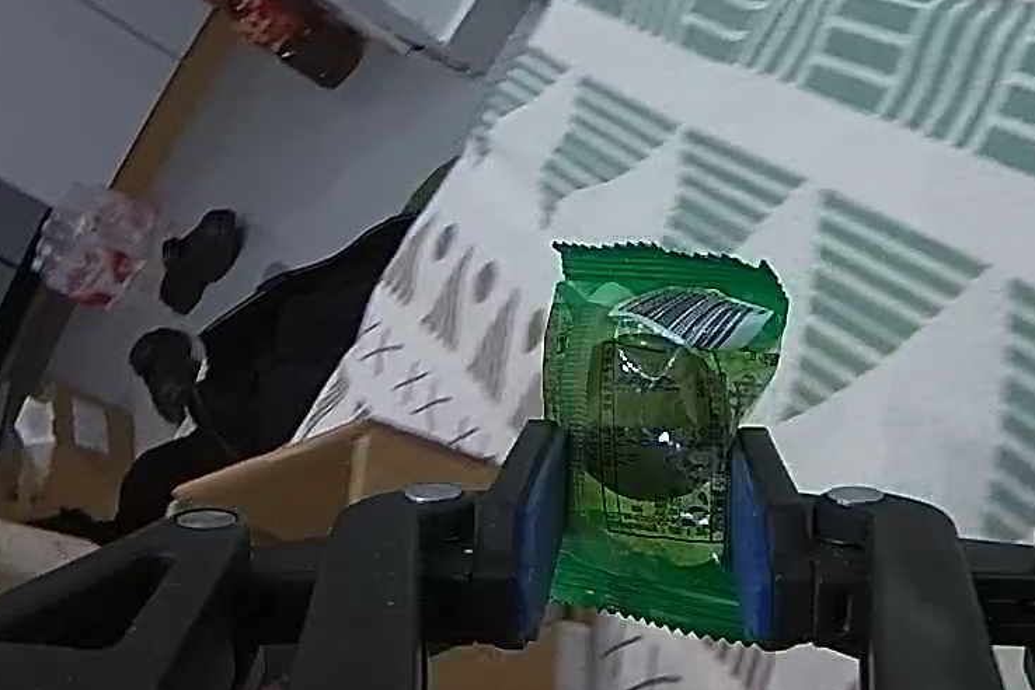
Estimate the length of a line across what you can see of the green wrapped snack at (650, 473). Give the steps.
Actual size ≈ 5.1 cm
Endpoints: (636, 616), (674, 251)
Apparent size = sqrt((674 - 636)^2 + (616 - 251)^2) = 367 px
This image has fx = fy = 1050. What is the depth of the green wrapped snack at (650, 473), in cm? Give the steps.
Distance = focal length * actual size / apparent size = 1050 * 5.1 / 367 = 14.6 cm
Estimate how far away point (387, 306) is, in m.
0.51
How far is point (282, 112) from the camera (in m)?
1.98
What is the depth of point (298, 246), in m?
1.69
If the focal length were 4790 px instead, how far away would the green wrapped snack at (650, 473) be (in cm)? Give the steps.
Distance = focal length * actual size / apparent size = 4790 * 5.1 / 367 = 66.6 cm
